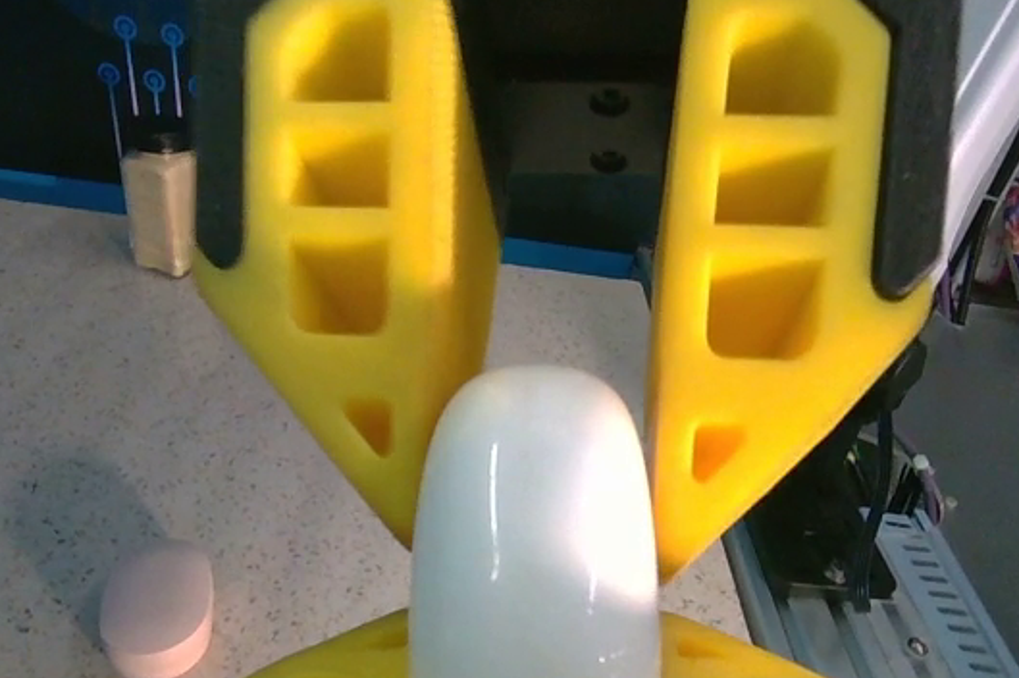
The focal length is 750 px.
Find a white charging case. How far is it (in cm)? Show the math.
Position in the image: (532, 499)
Opposite edges: (411, 605), (657, 605)
Size in pixels = 657 - 411 = 246 px
True size: about 1.9 cm
Depth = focal length * true size / size in pixels = 750 * 1.9 / 246 = 5.8 cm
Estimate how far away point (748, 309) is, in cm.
8.0
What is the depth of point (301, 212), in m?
0.075
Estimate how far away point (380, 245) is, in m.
0.075
